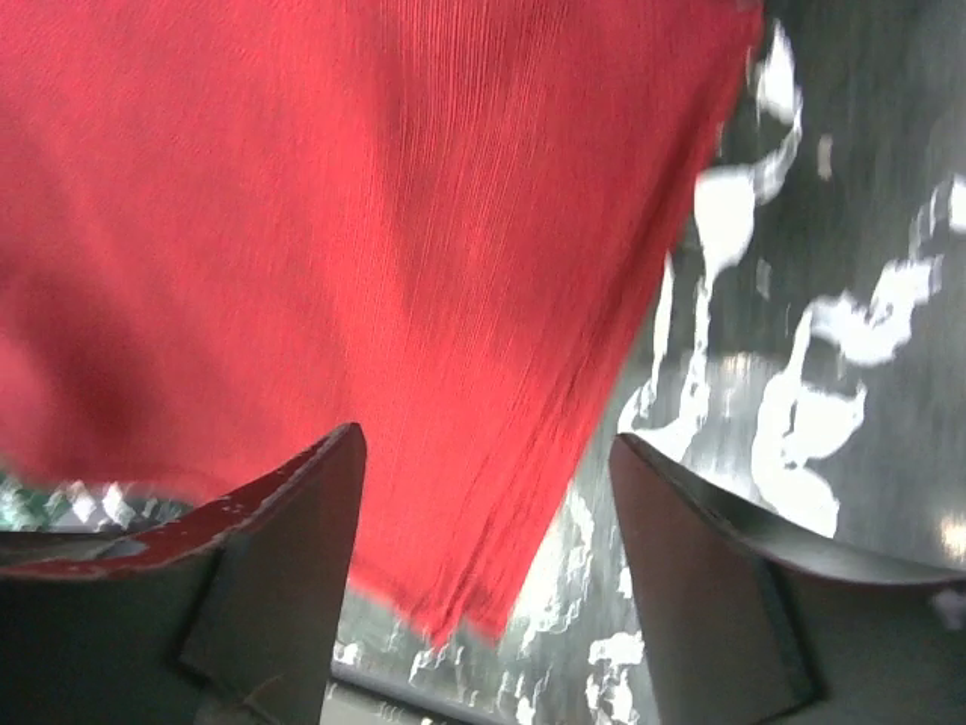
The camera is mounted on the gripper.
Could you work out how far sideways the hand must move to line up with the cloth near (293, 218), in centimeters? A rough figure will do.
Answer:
6 centimeters to the left
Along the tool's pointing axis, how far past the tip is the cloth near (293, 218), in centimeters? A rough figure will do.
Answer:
7 centimeters
